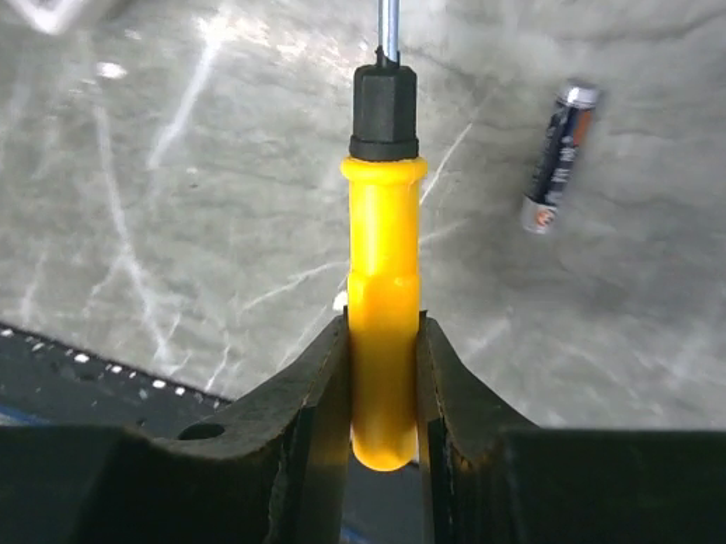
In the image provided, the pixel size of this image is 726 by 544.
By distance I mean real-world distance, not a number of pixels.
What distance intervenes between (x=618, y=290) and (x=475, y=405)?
4.09 inches

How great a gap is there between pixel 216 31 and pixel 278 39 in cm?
1.9

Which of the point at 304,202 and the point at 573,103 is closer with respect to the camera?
the point at 573,103

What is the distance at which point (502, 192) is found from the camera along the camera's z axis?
16.2cm

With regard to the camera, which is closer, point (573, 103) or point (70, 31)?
point (573, 103)

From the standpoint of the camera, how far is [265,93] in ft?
0.546

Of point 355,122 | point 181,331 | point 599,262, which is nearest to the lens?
point 355,122

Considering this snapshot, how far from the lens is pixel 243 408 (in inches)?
3.38

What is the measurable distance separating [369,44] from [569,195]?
0.234 feet

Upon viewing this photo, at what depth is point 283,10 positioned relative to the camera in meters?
0.152

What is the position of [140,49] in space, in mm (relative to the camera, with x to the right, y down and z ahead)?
(-67, -68, 171)

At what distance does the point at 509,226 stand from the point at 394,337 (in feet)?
0.211

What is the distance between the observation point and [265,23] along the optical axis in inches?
6.11

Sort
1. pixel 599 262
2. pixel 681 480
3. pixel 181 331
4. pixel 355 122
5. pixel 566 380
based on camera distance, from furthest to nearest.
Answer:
pixel 181 331
pixel 566 380
pixel 599 262
pixel 355 122
pixel 681 480

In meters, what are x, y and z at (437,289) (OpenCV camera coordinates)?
(0.026, 0.006, 0.187)

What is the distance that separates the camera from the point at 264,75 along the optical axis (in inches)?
6.44

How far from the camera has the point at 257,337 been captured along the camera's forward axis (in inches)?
8.80

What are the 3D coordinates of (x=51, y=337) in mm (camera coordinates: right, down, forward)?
(-141, 30, 260)

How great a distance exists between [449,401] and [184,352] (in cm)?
17.7

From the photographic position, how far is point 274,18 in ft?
0.505

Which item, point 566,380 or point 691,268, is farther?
point 566,380

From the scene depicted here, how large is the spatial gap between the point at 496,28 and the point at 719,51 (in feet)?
0.179

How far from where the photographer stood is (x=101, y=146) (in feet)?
0.638
